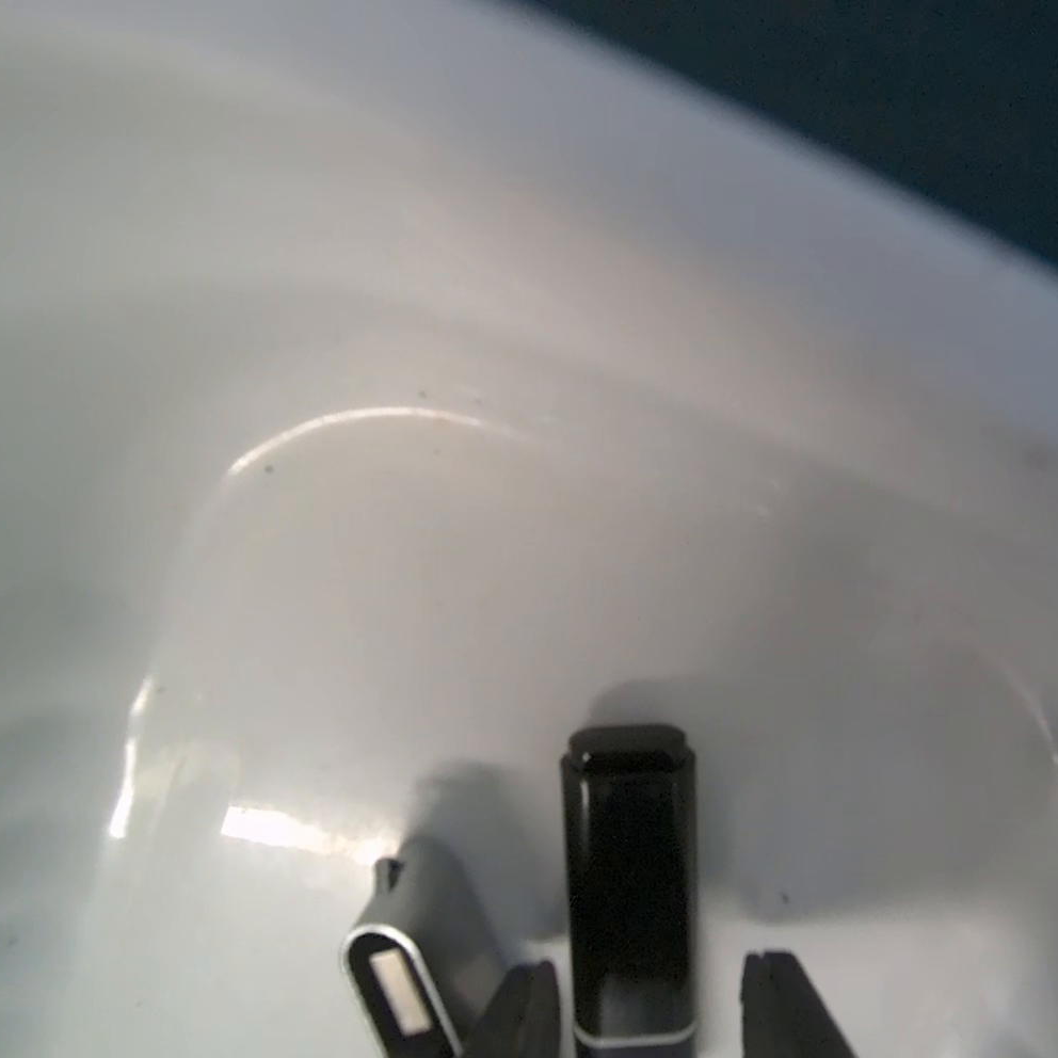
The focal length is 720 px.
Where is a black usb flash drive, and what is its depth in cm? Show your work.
Position in the image: (631, 887)
Opposite edges: (569, 933), (695, 930)
Size in the image = √((695 − 569)² + (933 − 930)²) = 126 px
Real size ≈ 1.6 cm
Depth = focal length × real size / size in the image = 720 × 1.6 / 126 = 9.1 cm
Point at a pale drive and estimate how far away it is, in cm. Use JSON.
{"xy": [406, 975], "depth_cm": 8.5}
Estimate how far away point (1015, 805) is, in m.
0.107
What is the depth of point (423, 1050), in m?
0.087
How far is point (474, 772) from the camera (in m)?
0.100
